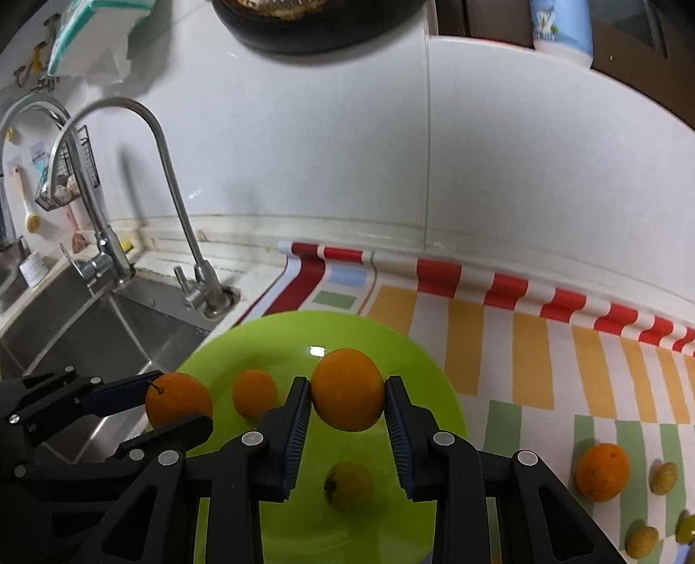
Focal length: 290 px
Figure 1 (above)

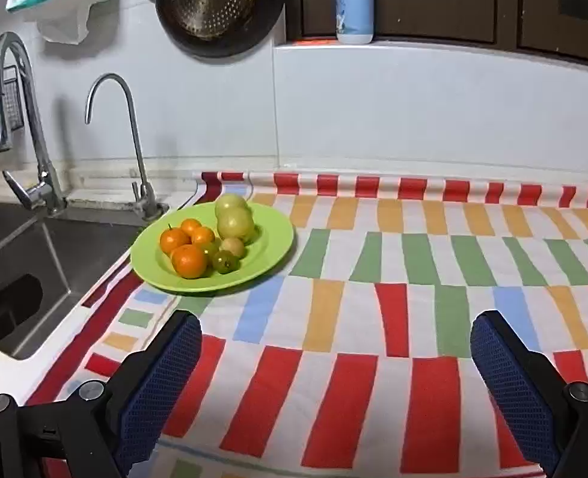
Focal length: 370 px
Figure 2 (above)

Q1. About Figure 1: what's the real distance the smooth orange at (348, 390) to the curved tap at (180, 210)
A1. 24.4 cm

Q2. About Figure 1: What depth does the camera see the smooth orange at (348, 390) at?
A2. 10.6 cm

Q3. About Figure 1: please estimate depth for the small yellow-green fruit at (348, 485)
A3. 11.8 cm

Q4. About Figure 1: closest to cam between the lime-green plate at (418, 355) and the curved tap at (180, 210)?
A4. the lime-green plate

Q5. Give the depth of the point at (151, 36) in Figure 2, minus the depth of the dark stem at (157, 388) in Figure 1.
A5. 43.4 cm

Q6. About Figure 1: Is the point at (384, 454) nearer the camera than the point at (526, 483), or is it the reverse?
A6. the point at (526, 483)

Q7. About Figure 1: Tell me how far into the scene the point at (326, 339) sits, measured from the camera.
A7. 22.5 cm

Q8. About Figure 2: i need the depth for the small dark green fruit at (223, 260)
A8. 42.8 cm

